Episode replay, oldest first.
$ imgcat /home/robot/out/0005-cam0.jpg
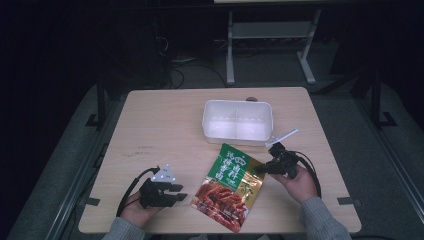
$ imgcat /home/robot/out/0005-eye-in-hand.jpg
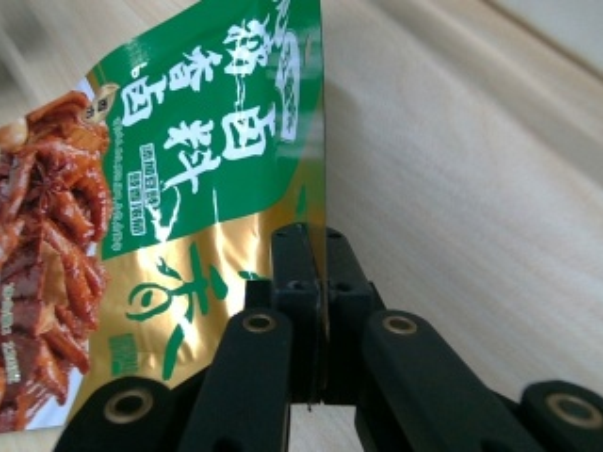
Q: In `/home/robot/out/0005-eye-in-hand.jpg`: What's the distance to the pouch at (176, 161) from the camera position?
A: ~17.2 centimetres
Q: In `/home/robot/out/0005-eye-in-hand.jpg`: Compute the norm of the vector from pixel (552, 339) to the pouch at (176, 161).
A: ~15.1 centimetres
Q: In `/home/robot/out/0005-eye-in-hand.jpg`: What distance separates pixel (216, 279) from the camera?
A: ~15.6 centimetres
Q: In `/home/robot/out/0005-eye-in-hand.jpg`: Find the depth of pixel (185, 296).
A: ~15.7 centimetres
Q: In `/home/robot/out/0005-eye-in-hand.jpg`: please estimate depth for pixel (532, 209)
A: ~14.6 centimetres
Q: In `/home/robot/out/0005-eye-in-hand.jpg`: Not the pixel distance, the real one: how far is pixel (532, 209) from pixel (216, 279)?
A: ~11.5 centimetres
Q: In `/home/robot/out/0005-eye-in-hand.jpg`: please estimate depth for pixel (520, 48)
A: ~16.3 centimetres
